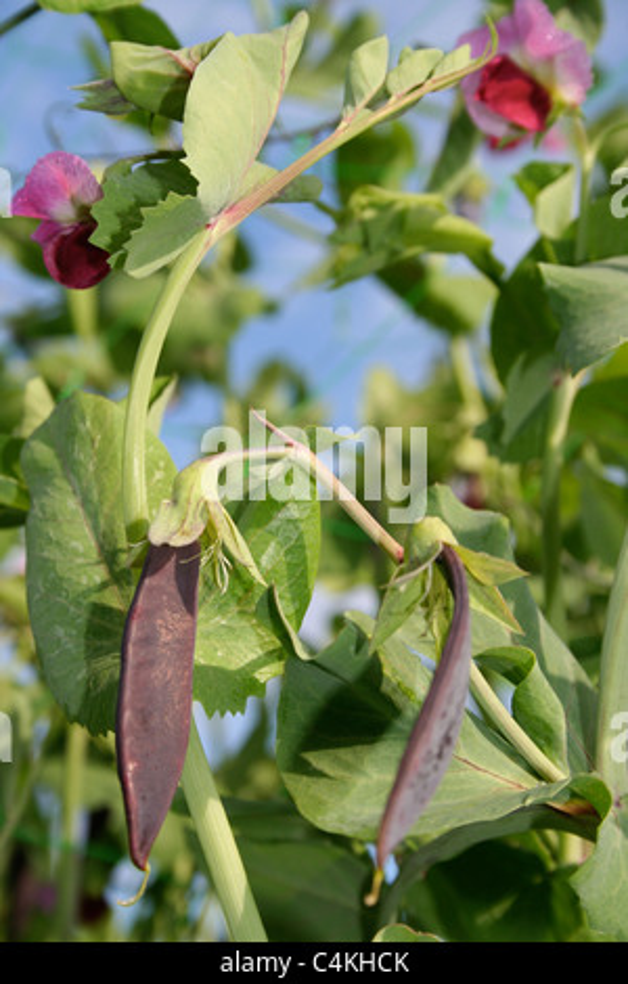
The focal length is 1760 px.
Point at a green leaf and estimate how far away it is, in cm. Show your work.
Pixel: (80, 553)
Edges: (80, 721), (84, 394)
Span in the image = sqrt((84 - 80)^2 + (721 - 394)^2) = 327 px
True span: about 8.0 cm
Distance = focal length * true span / span in the image = 1760 * 8.0 / 327 = 43.1 cm
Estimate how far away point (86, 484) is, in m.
0.434
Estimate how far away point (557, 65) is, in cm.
55.8
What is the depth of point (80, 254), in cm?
43.5
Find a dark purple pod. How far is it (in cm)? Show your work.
Pixel: (158, 689)
Edges: (137, 865), (170, 547)
Span in the image = sqrt((170 - 137)^2 + (865 - 547)^2) = 320 px
True span: about 6.4 cm
Distance = focal length * true span / span in the image = 1760 * 6.4 / 320 = 35.2 cm
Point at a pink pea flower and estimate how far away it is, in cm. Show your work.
Pixel: (63, 218)
Edges: (49, 153), (82, 287)
Span in the image = sqrt((82 - 49)^2 + (287 - 153)^2) = 138 px
True span: about 3.4 cm
Distance = focal length * true span / span in the image = 1760 * 3.4 / 138 = 43.4 cm
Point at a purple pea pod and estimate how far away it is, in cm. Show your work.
Pixel: (430, 725)
Edges: (371, 901), (459, 557)
Span in the image = sqrt((459 - 371)^2 + (901 - 557)^2) = 355 px
True span: about 6.6 cm
Distance = focal length * true span / span in the image = 1760 * 6.6 / 355 = 32.7 cm
